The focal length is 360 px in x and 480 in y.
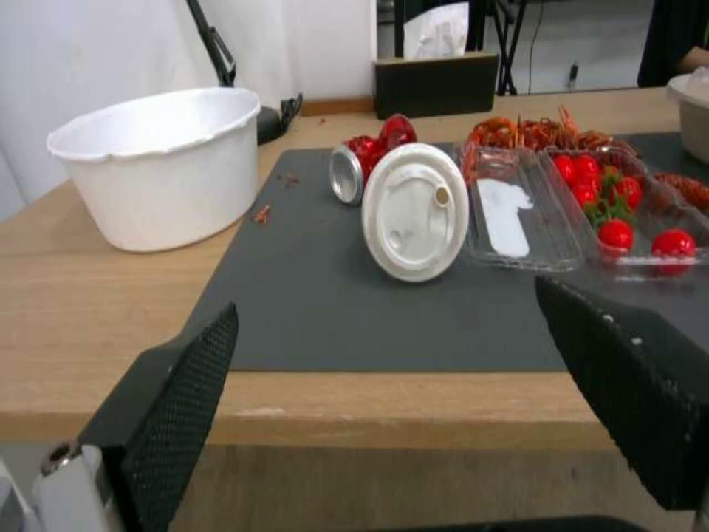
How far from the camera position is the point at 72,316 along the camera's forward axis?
0.331m

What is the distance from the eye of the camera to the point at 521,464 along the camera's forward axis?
1.033 m

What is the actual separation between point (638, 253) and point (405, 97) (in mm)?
478

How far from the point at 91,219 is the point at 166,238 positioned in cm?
16.6

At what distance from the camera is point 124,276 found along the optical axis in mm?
373

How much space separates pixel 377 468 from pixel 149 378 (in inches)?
42.01

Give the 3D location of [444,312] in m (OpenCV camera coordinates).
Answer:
(0.076, 0.025, 0.296)

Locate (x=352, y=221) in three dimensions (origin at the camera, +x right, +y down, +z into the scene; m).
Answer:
(0.001, -0.043, 0.417)

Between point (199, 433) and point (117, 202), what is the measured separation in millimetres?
345

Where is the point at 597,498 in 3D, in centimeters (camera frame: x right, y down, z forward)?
(65.6, 45.3, 95.4)

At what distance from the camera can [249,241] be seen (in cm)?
40.1

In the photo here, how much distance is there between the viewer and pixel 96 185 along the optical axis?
0.355 metres

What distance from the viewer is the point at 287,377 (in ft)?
0.855

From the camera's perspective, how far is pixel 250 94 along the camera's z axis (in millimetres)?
482

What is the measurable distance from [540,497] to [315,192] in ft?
2.993

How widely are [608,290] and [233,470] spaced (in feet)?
3.527

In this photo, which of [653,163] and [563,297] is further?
[653,163]

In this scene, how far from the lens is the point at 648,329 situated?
8.3 cm

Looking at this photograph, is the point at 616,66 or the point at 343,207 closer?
the point at 343,207

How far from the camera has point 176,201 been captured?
0.373 m

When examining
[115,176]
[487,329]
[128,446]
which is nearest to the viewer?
[128,446]

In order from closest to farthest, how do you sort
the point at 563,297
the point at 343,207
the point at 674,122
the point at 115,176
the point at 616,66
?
1. the point at 563,297
2. the point at 115,176
3. the point at 343,207
4. the point at 674,122
5. the point at 616,66

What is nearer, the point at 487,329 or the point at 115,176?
the point at 487,329
